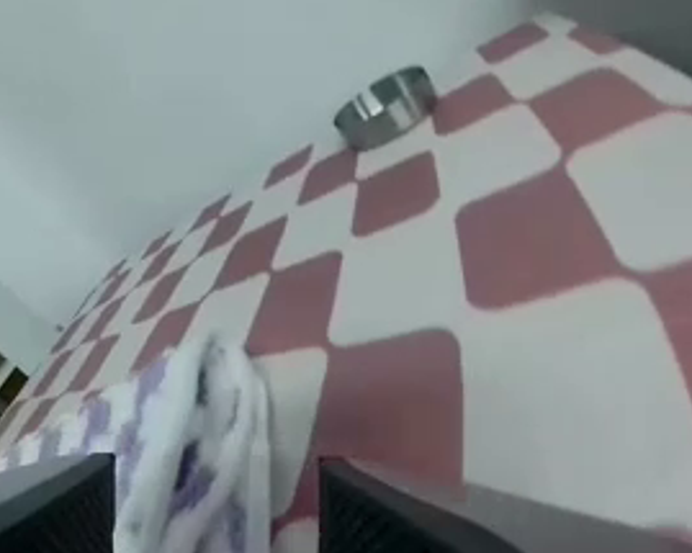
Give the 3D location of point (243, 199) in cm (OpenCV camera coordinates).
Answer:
(-12.7, -9.9, 47.6)

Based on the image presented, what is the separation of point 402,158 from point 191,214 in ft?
1.312

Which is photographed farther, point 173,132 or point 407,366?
point 173,132

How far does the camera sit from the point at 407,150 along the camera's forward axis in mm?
318

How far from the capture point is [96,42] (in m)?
0.418

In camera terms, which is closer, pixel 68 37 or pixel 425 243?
pixel 425 243

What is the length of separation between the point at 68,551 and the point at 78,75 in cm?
63.1

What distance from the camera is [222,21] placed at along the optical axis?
0.414 metres

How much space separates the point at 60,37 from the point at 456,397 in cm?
65.0

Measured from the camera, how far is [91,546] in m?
0.079

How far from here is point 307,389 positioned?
18.6cm

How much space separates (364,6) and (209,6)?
187 mm

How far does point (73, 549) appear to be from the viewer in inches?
2.72

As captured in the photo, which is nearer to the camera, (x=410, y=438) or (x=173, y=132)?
(x=410, y=438)

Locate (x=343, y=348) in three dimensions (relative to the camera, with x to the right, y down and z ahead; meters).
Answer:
(-0.001, 0.036, 0.196)

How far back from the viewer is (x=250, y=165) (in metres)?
0.548

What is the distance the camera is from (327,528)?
107 millimetres

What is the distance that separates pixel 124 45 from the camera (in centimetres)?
42.4

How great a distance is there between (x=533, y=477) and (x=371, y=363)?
3.31 inches

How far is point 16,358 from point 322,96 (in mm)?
972

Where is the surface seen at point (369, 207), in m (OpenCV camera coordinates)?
(0.018, -0.050, 0.286)

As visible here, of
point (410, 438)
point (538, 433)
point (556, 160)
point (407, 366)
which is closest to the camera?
point (538, 433)

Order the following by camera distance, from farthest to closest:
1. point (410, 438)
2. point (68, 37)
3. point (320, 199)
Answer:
point (68, 37), point (320, 199), point (410, 438)
